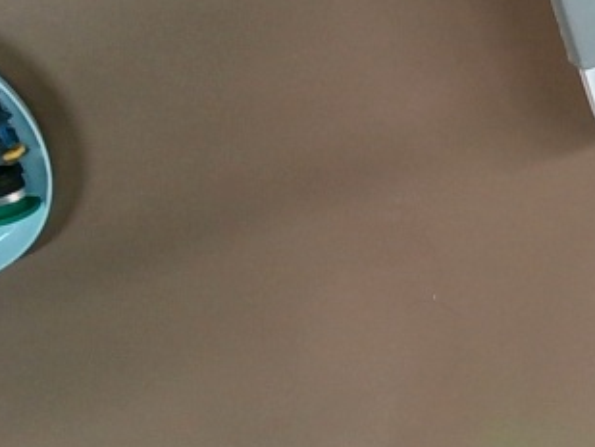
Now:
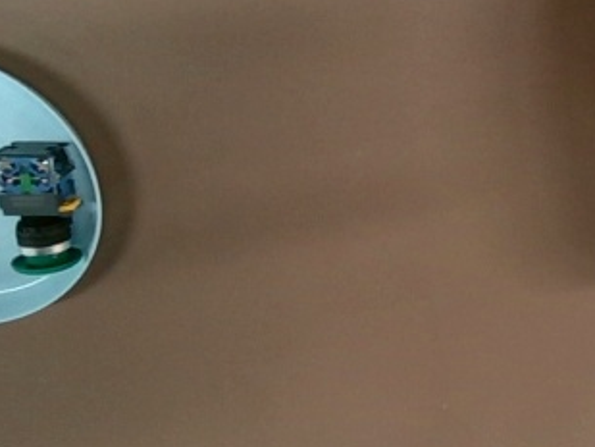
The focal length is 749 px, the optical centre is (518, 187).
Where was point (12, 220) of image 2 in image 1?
out of view
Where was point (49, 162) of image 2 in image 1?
out of view
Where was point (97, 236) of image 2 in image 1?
[50, 182]
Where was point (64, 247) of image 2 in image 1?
[20, 196]
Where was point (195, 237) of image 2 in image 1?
[150, 168]
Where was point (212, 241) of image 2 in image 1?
[168, 169]
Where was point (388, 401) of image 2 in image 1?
[378, 301]
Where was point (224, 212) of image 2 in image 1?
[173, 138]
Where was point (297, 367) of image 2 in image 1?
[281, 280]
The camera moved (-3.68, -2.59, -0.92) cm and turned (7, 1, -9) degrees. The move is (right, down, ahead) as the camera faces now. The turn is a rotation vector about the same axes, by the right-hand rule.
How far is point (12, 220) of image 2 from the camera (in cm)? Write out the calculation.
Match in image 1: out of view, so can't triangulate
Depth ≈ 47.9 cm
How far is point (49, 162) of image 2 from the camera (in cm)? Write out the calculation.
Match in image 1: out of view, so can't triangulate
Depth ≈ 44.6 cm
